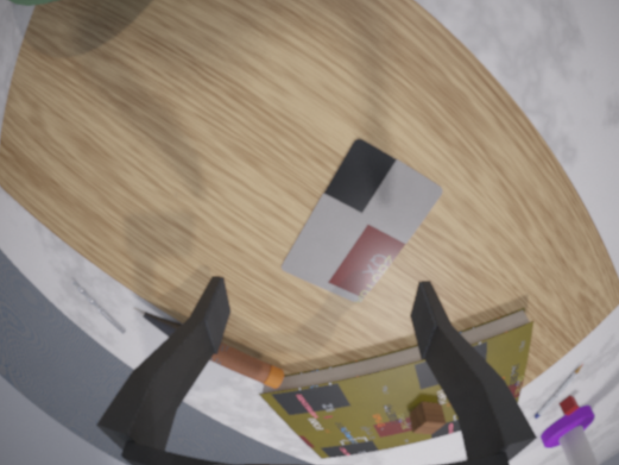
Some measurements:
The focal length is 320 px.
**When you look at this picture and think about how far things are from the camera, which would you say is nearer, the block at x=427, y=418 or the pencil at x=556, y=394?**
the block

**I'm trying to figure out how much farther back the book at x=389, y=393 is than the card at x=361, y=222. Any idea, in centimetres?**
approx. 4.8 cm

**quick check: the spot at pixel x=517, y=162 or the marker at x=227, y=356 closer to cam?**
the spot at pixel x=517, y=162

